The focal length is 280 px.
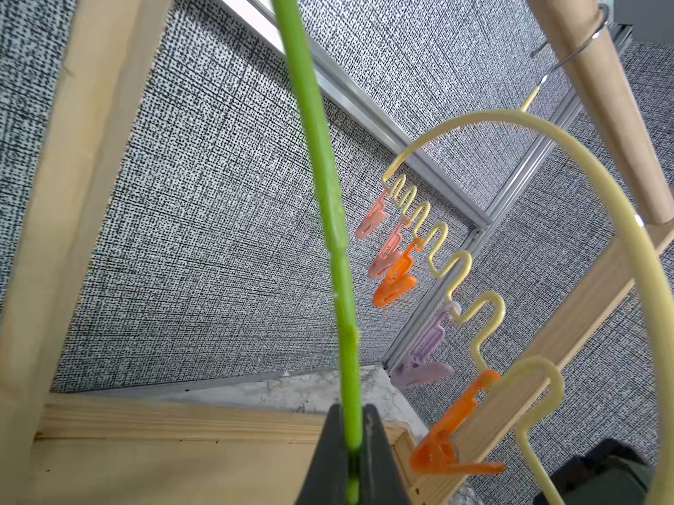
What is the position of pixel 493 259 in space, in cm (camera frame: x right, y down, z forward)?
(40.7, 1.8, 71.9)

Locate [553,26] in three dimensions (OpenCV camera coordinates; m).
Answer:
(0.148, -0.145, 0.190)

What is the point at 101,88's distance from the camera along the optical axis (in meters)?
0.118

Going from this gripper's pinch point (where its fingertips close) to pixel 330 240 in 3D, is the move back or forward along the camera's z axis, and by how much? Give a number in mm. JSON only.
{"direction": "back", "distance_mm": 26}

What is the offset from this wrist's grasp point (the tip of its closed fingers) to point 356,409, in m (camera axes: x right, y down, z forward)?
(0.001, -0.013, -0.019)

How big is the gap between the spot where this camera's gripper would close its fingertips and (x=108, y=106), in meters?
0.148

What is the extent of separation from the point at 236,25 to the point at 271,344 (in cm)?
46.5

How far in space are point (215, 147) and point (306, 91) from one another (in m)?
0.322

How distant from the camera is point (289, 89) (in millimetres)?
348

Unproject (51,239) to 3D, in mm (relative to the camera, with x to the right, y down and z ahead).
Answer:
(-126, -5, 130)

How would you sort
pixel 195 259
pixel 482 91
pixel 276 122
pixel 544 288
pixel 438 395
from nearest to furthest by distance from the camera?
pixel 276 122 → pixel 195 259 → pixel 482 91 → pixel 544 288 → pixel 438 395

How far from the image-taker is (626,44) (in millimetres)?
610

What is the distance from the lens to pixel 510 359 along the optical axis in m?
0.648

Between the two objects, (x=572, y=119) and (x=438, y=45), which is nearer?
(x=438, y=45)

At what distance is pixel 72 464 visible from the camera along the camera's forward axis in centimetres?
29.5

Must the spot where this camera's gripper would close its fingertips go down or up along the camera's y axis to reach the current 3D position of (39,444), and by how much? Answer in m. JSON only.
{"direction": "down", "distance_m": 0.130}

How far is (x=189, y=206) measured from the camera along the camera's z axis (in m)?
0.360

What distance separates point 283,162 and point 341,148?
0.307ft

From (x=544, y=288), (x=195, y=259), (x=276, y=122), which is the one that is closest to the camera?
(x=276, y=122)

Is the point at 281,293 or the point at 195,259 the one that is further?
the point at 281,293

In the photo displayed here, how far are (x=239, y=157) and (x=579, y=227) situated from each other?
71.0 centimetres

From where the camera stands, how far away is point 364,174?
1.561 feet

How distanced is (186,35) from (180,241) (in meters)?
0.213

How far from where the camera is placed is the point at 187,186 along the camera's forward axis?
34.8 centimetres

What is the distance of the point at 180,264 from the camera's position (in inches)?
15.30

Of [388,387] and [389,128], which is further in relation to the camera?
[388,387]

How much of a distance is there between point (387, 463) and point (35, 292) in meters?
0.170
